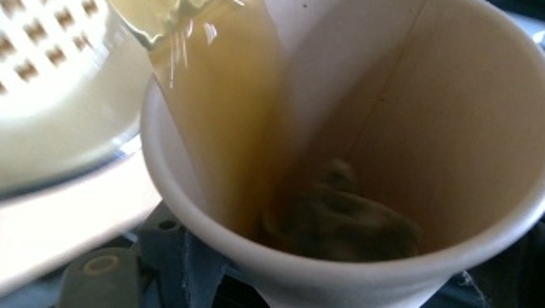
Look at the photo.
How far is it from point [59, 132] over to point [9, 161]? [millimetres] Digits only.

21

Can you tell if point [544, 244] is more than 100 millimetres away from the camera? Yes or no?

no

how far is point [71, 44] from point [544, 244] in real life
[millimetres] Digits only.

143

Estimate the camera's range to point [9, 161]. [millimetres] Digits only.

106

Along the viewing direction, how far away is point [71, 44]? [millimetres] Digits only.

131

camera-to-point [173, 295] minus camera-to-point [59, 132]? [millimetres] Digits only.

-55

